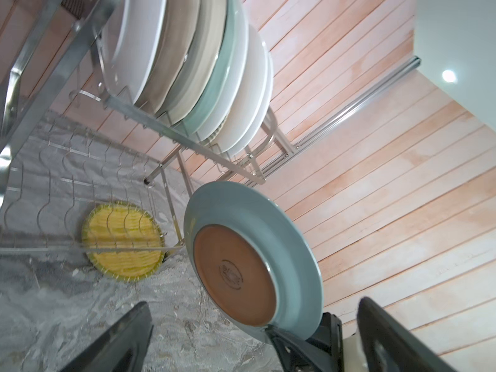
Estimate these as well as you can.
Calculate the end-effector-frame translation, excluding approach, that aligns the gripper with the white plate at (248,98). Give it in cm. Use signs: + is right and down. -0.3, -6.6
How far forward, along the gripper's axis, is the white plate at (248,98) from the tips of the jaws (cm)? 24.8
